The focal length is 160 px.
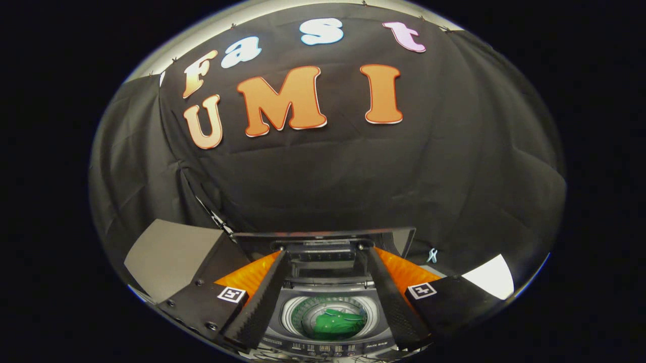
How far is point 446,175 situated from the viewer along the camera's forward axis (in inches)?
26.53

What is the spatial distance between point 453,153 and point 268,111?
89.2 centimetres

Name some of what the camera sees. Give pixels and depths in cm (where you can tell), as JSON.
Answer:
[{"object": "round drum", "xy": [298, 310]}, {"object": "small pale clip", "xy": [432, 255], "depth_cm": 94.9}, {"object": "washing machine lid", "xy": [323, 239]}, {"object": "black cloth wall", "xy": [454, 176], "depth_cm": 66.7}, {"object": "top-loading washing machine", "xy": [323, 348]}]

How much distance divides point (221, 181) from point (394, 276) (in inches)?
38.58

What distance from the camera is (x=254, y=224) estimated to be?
3.154 ft

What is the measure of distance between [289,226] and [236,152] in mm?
562

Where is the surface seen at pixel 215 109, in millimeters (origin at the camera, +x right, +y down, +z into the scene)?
(-545, -417, 560)

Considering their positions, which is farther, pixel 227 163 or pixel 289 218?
pixel 289 218

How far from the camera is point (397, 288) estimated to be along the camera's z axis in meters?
0.074

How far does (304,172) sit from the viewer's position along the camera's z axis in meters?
0.724

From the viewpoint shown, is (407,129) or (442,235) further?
(442,235)

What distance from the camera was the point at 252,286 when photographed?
0.077 m

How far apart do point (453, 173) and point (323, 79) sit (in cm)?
80.6

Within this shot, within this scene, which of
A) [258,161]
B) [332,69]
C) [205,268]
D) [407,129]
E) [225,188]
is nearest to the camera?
[205,268]

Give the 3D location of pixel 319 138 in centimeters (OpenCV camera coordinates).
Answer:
(-3.2, -21.8, 64.6)

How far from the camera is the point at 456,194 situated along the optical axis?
0.707 metres

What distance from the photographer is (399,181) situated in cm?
72.2

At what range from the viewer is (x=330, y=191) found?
0.765 meters
